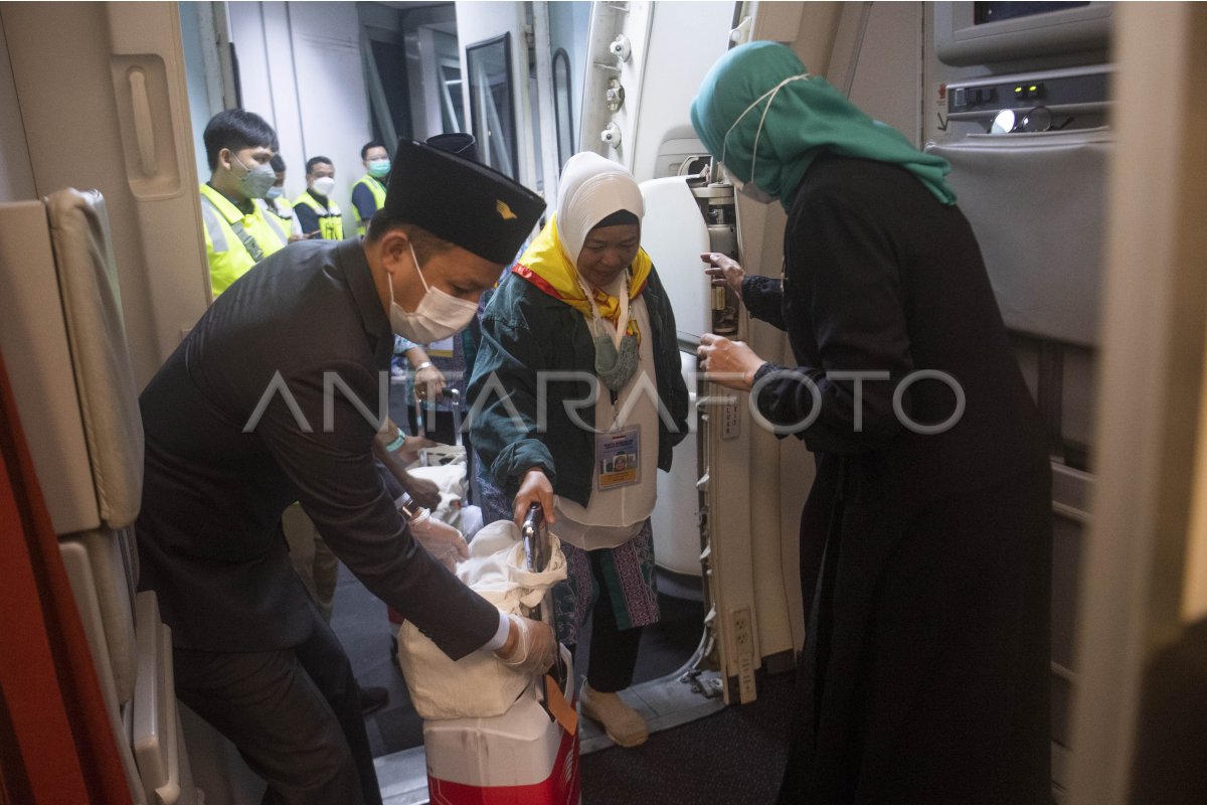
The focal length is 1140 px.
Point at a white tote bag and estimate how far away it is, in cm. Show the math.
Position in the image: (478, 667)
Edges: (435, 718), (550, 534)
Size in pixels = √((550 − 435)² + (718 − 534)²) = 217 px
True size ≈ 41.4 cm
Depth = focal length × true size / size in pixels = 1140 × 41.4 / 217 = 217.5 cm
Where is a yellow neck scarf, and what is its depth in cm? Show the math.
Position in the image: (566, 276)
Edges: (520, 256), (638, 295)
Size in pixels = √((638 − 520)² + (295 − 256)²) = 124 px
True size ≈ 29.6 cm
Depth = focal length × true size / size in pixels = 1140 × 29.6 / 124 = 272.1 cm
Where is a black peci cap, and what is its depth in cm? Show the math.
Position in the image: (461, 200)
Edges: (390, 170), (530, 231)
Size in pixels = √((530 − 390)² + (231 − 170)²) = 153 px
True size ≈ 27.4 cm
Depth = focal length × true size / size in pixels = 1140 × 27.4 / 153 = 204.2 cm
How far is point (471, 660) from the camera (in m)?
2.142
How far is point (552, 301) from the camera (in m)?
2.714
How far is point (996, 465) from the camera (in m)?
2.150
